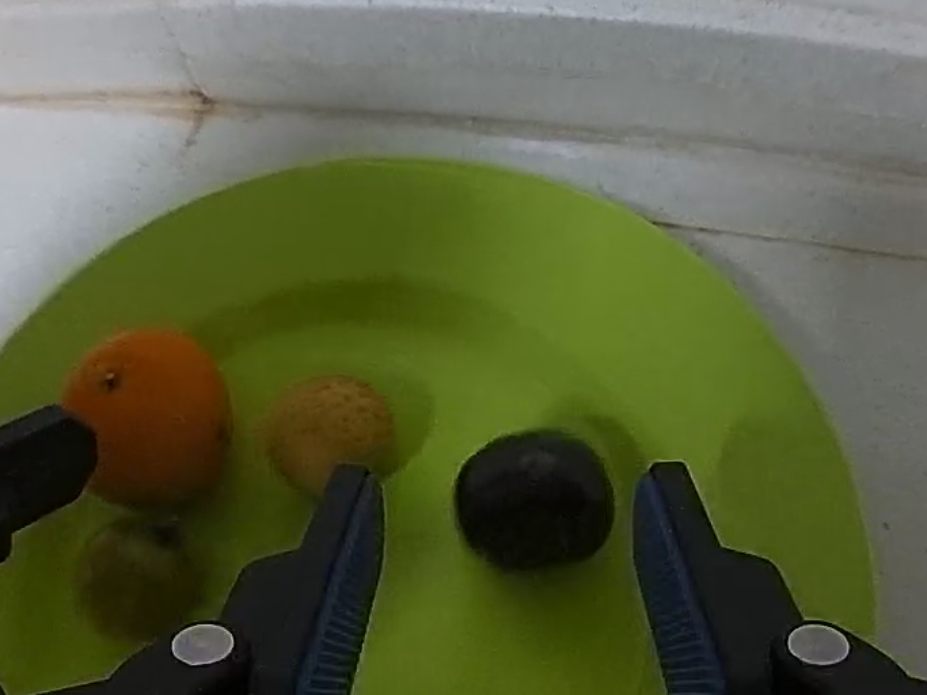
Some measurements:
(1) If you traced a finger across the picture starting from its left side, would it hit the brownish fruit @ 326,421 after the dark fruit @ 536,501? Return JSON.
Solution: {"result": "no"}
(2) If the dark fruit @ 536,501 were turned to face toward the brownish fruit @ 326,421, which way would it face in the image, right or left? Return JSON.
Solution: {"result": "left"}
